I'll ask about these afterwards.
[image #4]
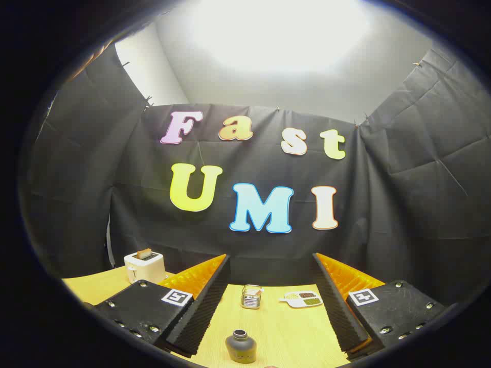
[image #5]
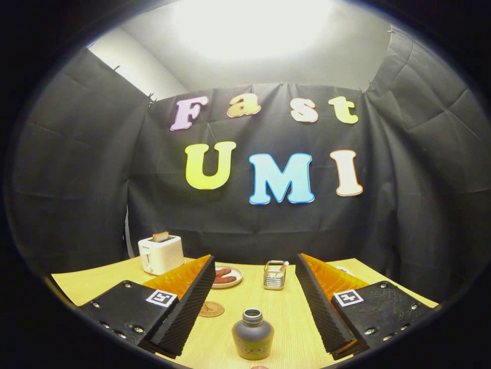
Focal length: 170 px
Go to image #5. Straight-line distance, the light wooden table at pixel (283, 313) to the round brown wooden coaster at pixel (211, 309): 19.7 cm.
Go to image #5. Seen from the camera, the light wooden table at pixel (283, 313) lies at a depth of 30.3 cm.
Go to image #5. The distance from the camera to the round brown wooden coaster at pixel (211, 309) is 32.9 cm.
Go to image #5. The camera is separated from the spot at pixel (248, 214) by 82.5 cm.
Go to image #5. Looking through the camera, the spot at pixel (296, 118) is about 89.6 cm away.
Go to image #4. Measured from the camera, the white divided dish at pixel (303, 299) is 51.0 cm away.
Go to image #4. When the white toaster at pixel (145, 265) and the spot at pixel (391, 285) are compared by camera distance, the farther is the white toaster at pixel (145, 265).
